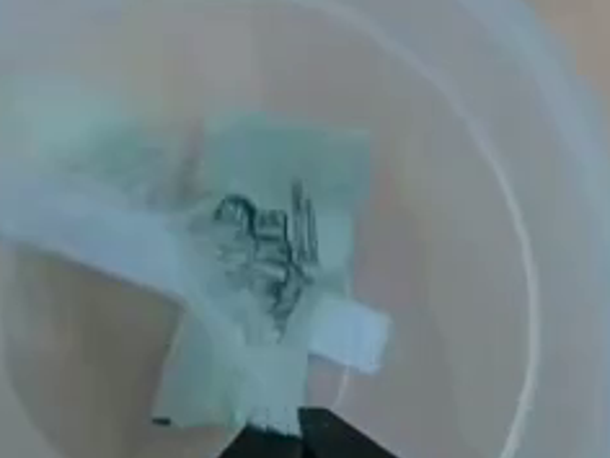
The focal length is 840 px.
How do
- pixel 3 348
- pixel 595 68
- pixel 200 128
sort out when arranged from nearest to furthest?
pixel 3 348 < pixel 200 128 < pixel 595 68

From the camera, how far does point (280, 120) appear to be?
16.7 centimetres

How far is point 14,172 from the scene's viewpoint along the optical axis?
14.7 centimetres

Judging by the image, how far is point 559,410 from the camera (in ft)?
0.572

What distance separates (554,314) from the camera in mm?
180

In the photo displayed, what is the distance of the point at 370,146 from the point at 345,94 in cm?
1.2

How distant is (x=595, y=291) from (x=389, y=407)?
5.4cm

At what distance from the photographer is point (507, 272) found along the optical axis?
0.587ft

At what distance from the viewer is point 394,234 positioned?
17.2 centimetres

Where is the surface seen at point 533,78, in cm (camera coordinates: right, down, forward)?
(4.7, -3.1, 18.5)

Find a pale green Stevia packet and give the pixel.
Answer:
[257, 254]

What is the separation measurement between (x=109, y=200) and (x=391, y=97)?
2.52 inches

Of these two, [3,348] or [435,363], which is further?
[435,363]

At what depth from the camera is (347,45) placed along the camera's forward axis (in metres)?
0.177

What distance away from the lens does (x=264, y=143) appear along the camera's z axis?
15.9 cm

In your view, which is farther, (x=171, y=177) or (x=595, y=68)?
(x=595, y=68)

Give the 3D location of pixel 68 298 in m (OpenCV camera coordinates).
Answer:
(-0.042, 0.012, 0.146)
